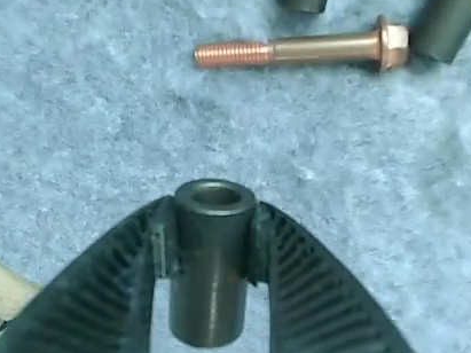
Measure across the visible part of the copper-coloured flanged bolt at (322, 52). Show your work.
Physical span ≈ 6.7 cm
Edges: (218, 67), (408, 41)
Span in pixels = √((408 − 218)² + (67 − 41)²) = 192 px
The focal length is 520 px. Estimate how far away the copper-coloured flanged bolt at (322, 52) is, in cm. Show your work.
Depth = focal length × physical span ÷ span in pixels = 520 × 6.7 ÷ 192 = 18.1 cm
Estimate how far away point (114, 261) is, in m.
0.10
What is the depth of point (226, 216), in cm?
11.3
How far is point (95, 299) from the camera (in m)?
0.09
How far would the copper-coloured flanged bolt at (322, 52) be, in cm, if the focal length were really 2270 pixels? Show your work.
Depth = focal length × physical span ÷ span in pixels = 2270 × 6.7 ÷ 192 = 79.2 cm
